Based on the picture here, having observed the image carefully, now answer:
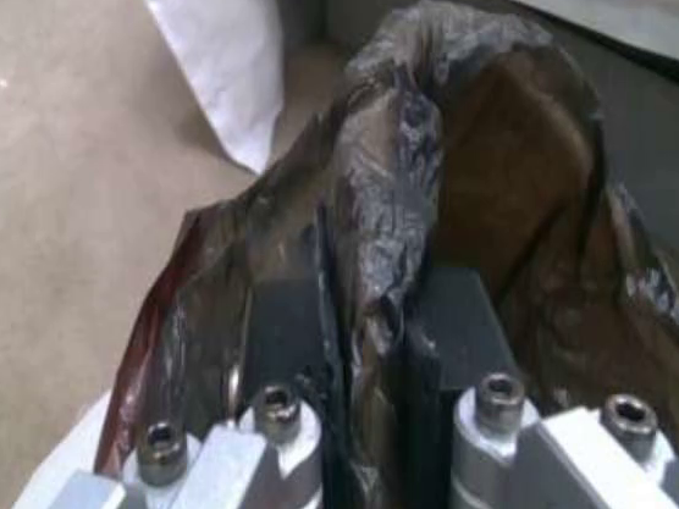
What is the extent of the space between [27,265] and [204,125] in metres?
0.289

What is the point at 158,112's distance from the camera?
0.881 meters

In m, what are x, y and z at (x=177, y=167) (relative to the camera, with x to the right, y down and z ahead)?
(-0.227, -0.091, 0.822)

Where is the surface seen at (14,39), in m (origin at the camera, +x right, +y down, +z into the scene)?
(-0.534, -0.264, 0.942)

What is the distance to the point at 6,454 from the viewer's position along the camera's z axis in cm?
58.6

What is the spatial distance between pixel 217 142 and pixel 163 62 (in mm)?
176

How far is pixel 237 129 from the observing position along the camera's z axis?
827 millimetres

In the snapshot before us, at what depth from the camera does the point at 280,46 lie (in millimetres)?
856

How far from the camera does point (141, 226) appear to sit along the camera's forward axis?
2.499 ft

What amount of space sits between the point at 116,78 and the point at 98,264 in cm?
29.4

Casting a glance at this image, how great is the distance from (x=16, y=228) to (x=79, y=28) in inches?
13.91

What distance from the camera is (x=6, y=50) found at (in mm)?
925

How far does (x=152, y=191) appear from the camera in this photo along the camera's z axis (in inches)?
31.29

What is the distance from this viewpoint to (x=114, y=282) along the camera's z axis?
0.711 m

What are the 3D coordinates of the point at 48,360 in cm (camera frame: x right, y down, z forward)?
(-32.4, 8.9, 64.6)

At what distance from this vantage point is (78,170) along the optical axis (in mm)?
803
